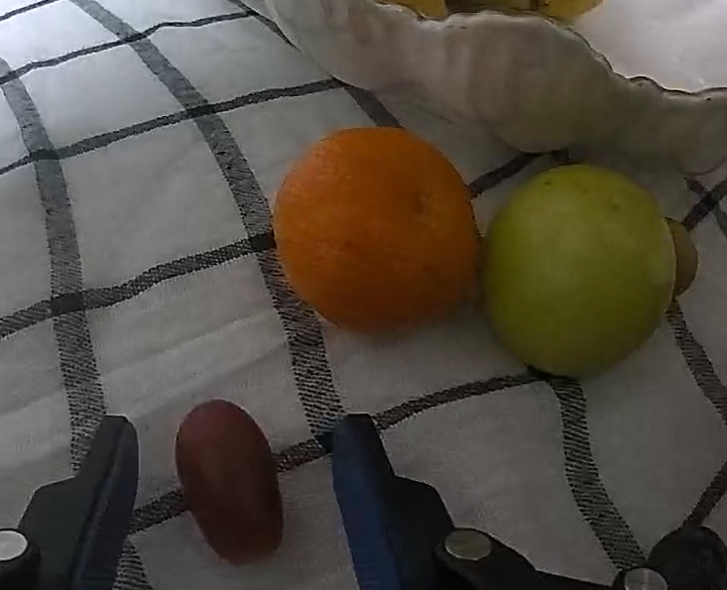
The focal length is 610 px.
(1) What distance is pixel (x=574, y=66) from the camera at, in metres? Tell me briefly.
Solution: Pixel (x=574, y=66) is at a depth of 0.117 metres.
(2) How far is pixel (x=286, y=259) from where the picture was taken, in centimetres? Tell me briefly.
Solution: In this image, the depth of pixel (x=286, y=259) is roughly 12.9 centimetres.
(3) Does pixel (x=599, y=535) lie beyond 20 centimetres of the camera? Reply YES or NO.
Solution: NO
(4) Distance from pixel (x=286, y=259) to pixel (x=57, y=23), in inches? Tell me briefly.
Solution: Taking depth into account, pixel (x=57, y=23) and pixel (x=286, y=259) are 7.3 inches apart.
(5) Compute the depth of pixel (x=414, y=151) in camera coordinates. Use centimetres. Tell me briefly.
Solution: From the lens, pixel (x=414, y=151) is about 13.5 centimetres away.
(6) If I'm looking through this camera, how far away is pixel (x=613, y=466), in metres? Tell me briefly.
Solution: Pixel (x=613, y=466) lies at roughly 0.135 metres from the camera.
